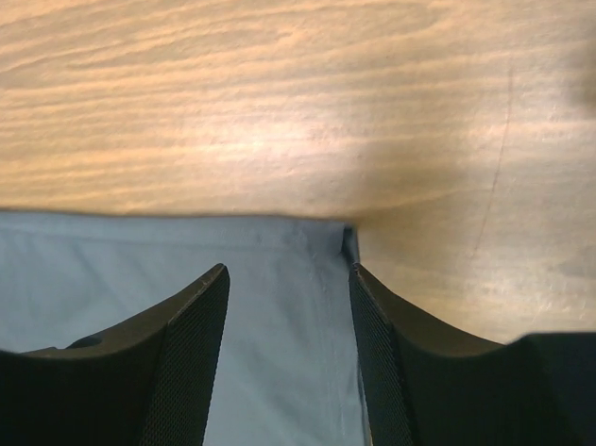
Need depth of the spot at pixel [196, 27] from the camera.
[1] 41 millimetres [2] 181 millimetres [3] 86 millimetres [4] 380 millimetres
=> [2]
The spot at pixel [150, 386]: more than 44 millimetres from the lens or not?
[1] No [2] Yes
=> [2]
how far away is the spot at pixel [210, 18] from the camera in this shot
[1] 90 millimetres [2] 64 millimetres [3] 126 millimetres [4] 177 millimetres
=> [4]
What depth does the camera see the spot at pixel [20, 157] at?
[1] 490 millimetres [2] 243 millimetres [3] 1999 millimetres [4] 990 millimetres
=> [2]
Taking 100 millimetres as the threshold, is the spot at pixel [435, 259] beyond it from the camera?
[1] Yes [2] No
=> [1]
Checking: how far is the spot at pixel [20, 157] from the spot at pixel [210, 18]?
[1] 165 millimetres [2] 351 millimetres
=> [1]
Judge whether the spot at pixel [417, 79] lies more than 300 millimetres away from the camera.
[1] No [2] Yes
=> [1]
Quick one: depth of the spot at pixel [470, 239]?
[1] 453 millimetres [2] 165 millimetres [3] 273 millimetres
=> [2]
